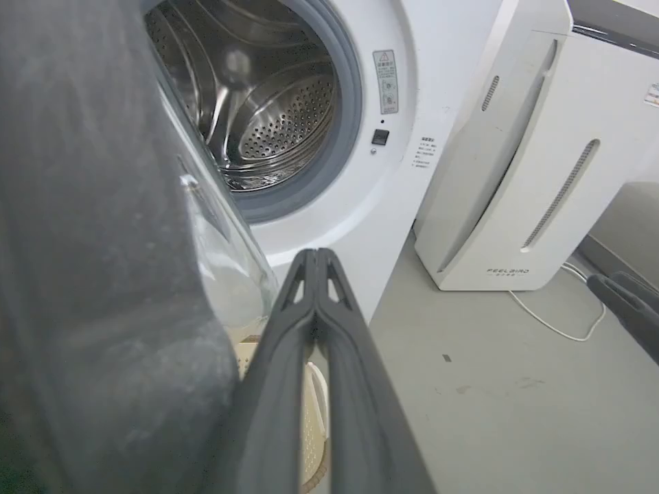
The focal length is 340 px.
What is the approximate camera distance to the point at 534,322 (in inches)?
37.75

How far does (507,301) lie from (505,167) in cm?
44.0

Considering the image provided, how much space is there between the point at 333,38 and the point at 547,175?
0.597 meters

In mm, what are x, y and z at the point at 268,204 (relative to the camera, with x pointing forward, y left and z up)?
(508, 95, 64)

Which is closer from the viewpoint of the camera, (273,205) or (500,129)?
(273,205)

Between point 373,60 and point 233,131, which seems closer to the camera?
point 373,60

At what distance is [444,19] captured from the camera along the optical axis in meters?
0.374

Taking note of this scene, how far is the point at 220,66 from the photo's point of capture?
0.699 meters

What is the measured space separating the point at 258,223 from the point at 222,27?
449 mm

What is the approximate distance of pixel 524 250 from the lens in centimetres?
87.8

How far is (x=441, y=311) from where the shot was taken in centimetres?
91.6

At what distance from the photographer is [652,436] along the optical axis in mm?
733

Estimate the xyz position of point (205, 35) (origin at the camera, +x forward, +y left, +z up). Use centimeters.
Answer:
(65.9, 25.6, 43.6)

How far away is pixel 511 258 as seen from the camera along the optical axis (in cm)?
89.3

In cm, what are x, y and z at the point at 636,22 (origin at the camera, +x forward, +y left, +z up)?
(66.4, -65.5, 48.0)

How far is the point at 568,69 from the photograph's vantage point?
0.596 metres

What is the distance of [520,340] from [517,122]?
1.830 ft

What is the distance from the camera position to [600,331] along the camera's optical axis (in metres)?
0.988

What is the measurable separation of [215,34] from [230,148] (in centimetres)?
24.7

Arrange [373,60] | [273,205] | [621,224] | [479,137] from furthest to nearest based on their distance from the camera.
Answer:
[621,224] → [479,137] → [273,205] → [373,60]

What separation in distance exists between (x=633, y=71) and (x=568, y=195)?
27.7 cm

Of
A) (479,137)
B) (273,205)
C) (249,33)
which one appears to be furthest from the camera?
(479,137)
